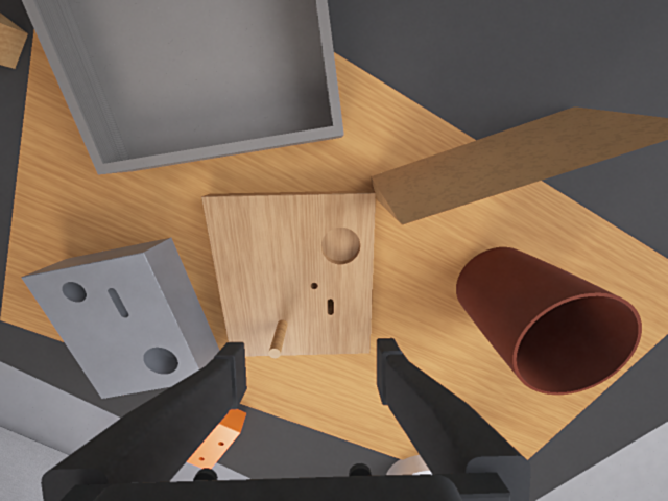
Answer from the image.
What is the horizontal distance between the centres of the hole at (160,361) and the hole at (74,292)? 8.0 cm.
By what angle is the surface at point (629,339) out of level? 89 deg.
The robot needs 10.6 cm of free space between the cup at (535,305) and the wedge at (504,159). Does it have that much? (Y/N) N.
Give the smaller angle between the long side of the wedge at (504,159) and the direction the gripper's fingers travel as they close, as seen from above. 17 deg.
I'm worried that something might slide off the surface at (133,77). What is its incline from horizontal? 0 deg.
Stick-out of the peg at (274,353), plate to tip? 3.6 cm.
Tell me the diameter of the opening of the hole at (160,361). 2.8 cm.
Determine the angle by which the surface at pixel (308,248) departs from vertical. 90 deg.
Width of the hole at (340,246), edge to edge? 3.1 cm.
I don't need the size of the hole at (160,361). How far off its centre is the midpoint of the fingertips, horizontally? 14.0 cm.
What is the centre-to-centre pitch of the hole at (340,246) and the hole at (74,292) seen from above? 19.7 cm.
